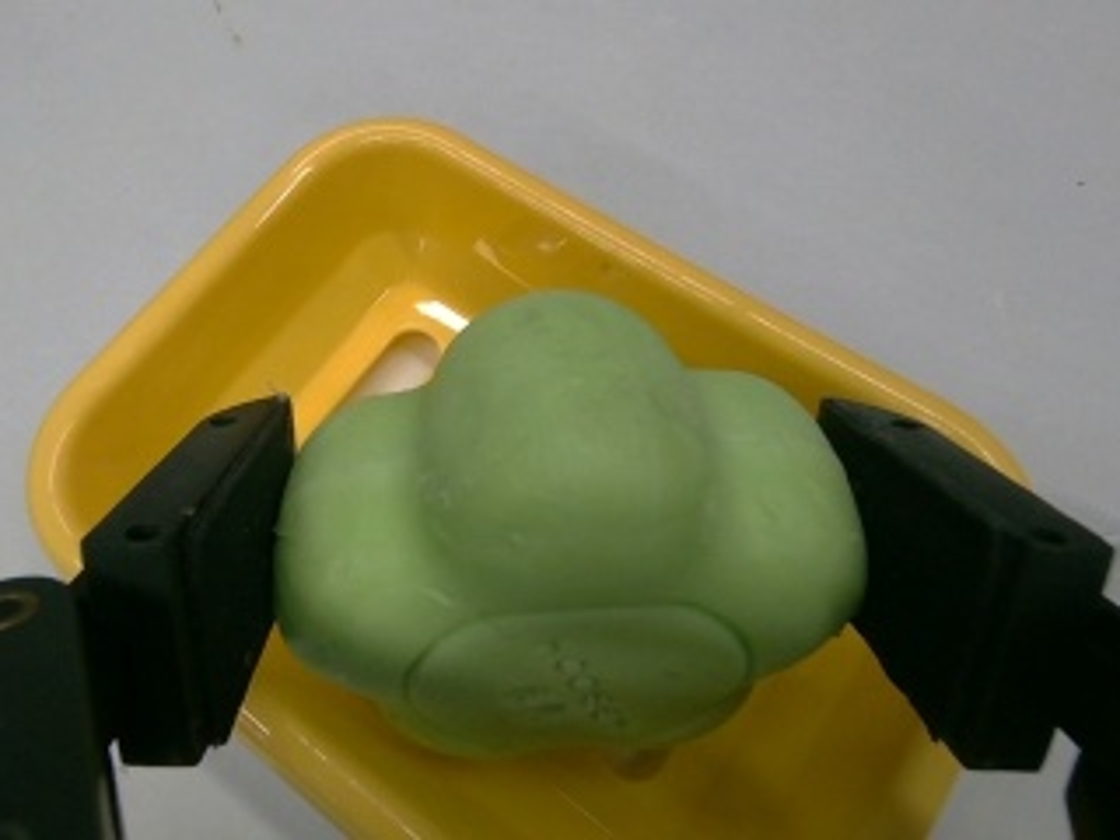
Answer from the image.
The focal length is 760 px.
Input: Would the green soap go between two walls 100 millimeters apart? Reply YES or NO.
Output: YES
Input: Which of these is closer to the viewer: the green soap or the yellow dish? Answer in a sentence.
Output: Comparing the green soap and the yellow dish, the smaller distance from the camera belongs to the green soap.
